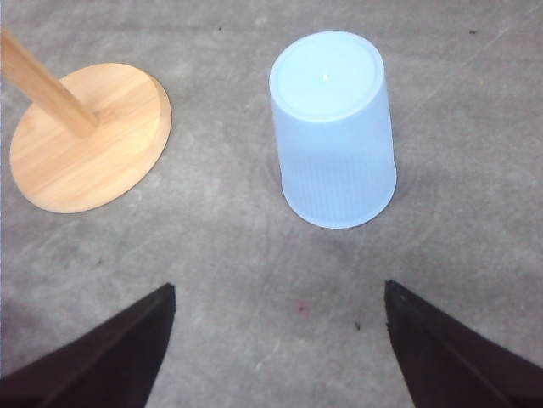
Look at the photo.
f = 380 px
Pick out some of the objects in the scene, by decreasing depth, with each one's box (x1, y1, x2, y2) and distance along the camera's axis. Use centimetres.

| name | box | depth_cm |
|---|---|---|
| wooden paper towel holder | [2, 29, 171, 213] | 32.9 |
| light blue plastic cup | [269, 31, 396, 229] | 18.5 |

